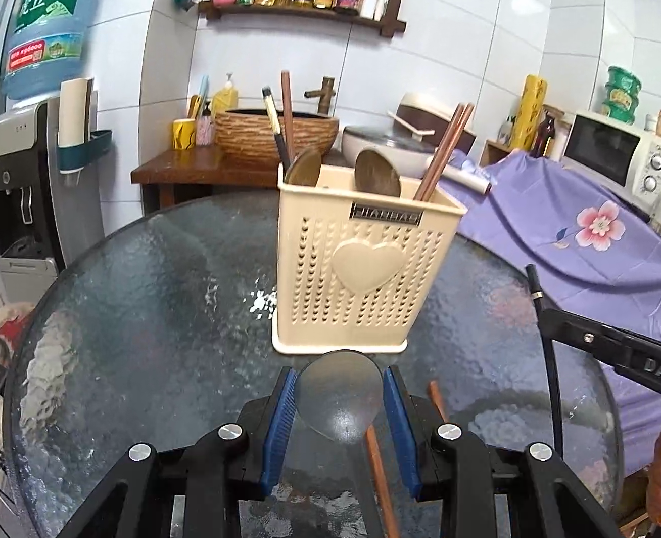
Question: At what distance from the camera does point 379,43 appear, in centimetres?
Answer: 96.9 cm

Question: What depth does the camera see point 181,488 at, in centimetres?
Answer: 5.9 cm

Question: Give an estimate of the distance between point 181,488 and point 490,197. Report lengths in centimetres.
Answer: 91.3 cm

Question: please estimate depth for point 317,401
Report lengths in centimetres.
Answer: 12.7 cm

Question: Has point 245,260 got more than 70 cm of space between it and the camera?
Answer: no

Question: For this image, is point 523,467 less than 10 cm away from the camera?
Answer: yes

